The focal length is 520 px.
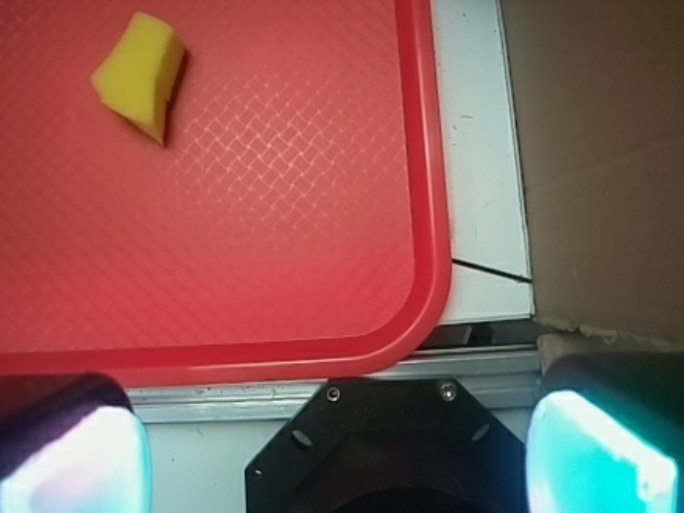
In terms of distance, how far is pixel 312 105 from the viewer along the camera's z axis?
288mm

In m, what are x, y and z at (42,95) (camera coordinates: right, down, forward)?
(-0.175, -0.093, 0.282)

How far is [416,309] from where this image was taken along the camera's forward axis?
284 millimetres

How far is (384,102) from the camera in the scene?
0.290m

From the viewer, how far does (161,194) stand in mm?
285

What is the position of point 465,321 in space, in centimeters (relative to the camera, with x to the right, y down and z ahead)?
(6.9, 3.7, 29.4)

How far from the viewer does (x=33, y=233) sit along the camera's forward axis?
0.282 metres

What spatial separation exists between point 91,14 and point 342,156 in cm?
17.1

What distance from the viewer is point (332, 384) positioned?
10.90 inches

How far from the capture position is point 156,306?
0.936ft

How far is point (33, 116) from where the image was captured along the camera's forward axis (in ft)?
0.925

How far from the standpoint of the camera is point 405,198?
11.45 inches

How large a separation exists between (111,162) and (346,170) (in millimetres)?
135

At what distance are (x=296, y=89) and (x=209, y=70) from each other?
5.2cm

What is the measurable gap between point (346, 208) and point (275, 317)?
73 mm

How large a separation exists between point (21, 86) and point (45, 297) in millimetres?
125

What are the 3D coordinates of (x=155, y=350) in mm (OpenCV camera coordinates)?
(-104, 53, 285)

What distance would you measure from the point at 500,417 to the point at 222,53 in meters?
0.259
